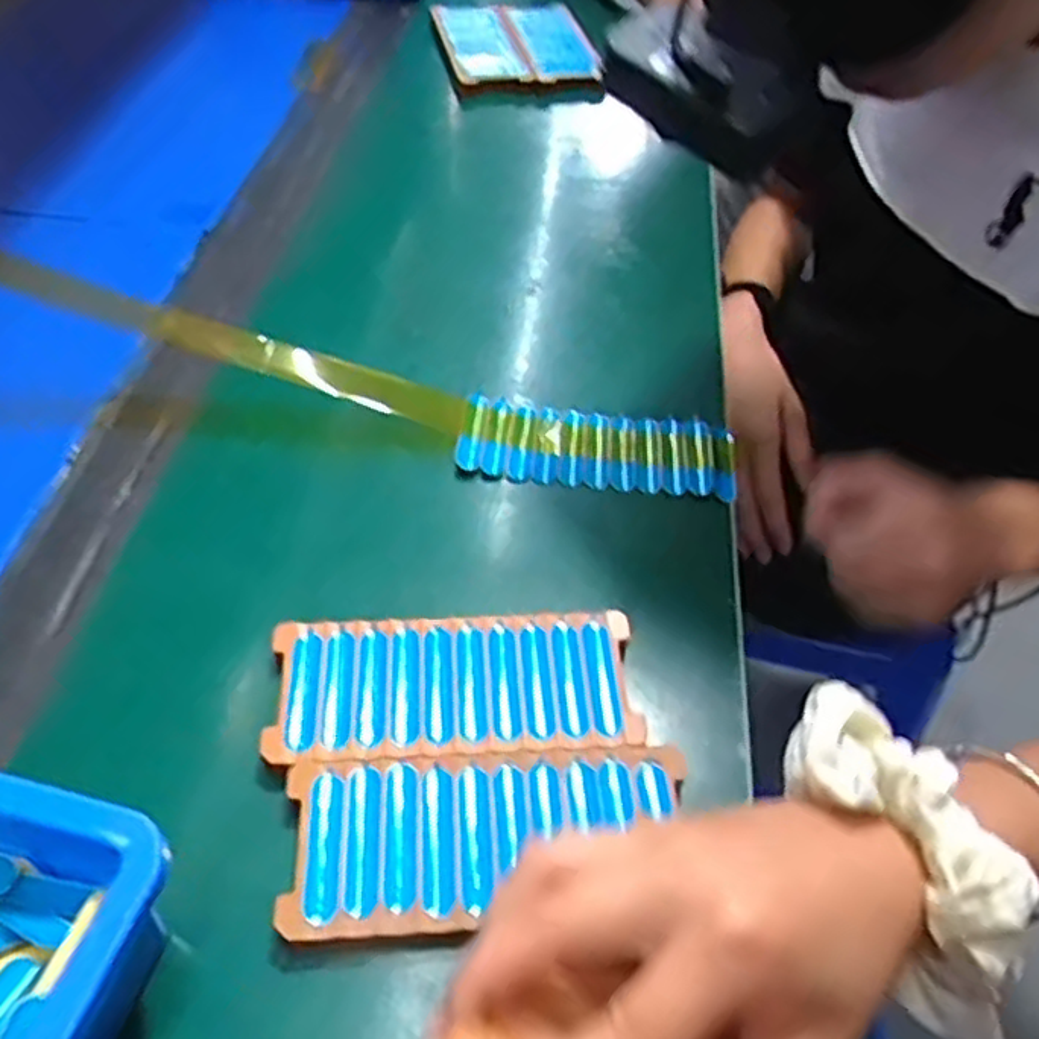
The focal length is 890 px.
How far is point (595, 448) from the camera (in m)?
0.54
